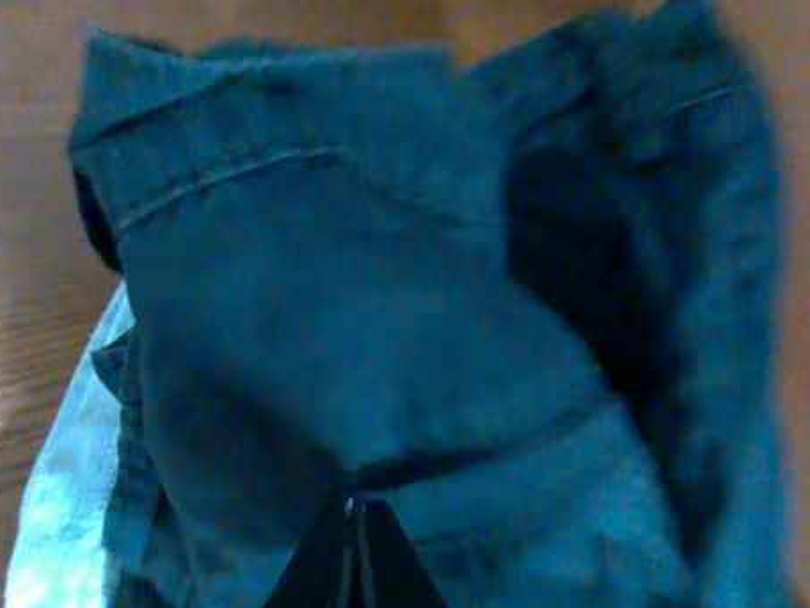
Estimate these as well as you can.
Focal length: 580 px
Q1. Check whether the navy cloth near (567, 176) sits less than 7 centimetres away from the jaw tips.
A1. nope

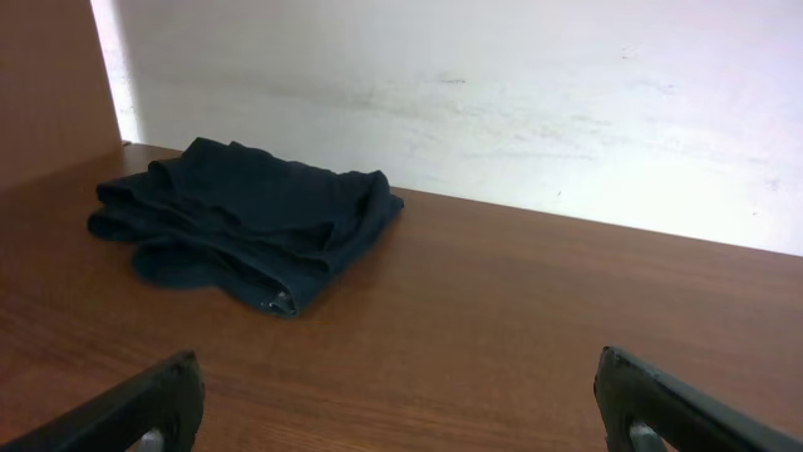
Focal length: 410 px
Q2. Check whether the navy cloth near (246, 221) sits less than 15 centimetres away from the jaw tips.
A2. nope

